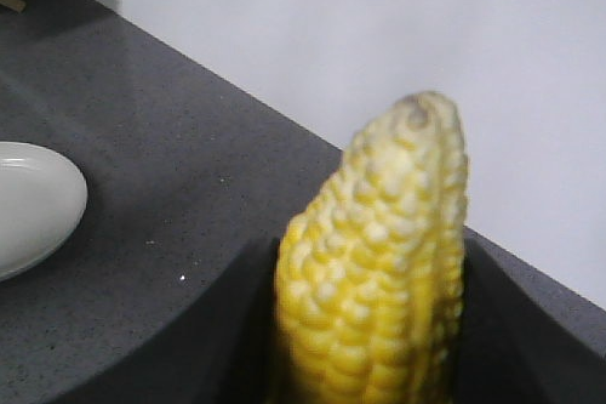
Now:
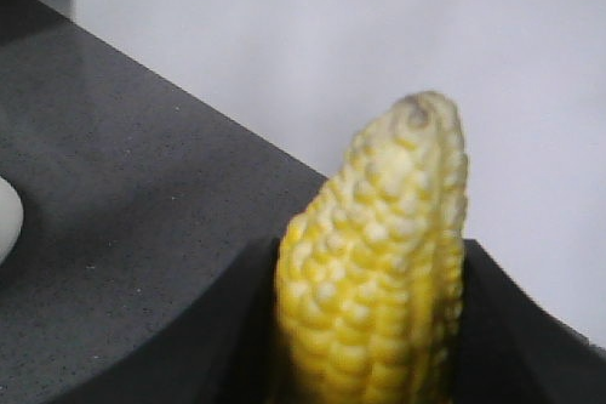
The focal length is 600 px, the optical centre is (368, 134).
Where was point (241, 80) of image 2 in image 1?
[283, 71]
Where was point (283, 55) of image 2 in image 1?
[326, 46]
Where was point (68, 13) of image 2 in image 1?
[114, 6]
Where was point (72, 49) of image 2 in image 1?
[119, 40]
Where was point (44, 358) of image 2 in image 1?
[112, 322]
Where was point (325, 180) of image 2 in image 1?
hidden
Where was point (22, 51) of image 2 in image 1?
[72, 41]
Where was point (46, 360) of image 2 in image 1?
[115, 325]
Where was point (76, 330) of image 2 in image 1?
[141, 298]
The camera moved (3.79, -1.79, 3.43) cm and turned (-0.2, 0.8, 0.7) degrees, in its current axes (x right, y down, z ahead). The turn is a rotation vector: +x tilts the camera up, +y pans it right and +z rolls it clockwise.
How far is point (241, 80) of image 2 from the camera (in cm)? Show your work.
Match in image 1: (283, 71)
Lens distortion: small
Corrected for the turn = (283, 71) rotated by (0.2, -0.8, -0.7) degrees = (274, 70)
Parallax in x = 274 − 241 = 33 px
Pixels from centre = 274 − 368 = -94 px
Depth = (focal length × move right − pixels from centre × move ahead) / parallax = (600 × 3.79 − (-94) × 3.43) / 33 = (2274 − (-322.42)) / 33 = 2596.42 / 33 = 78.7 cm
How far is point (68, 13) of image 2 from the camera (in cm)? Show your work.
Match in image 1: (114, 6)
Lens distortion: small
Corrected for the turn = (114, 6) rotated by (0.2, -0.8, -0.7) degrees = (102, 6)
Parallax in x = 102 − 68 = 34 px
Pixels from centre = 102 − 368 = -266 px
Depth = (focal length × move right − pixels from centre × move ahead) / parallax = (600 × 3.79 − (-266) × 3.43) / 34 = (2274 − (-912.38)) / 34 = 3186.38 / 34 = 93.7 cm
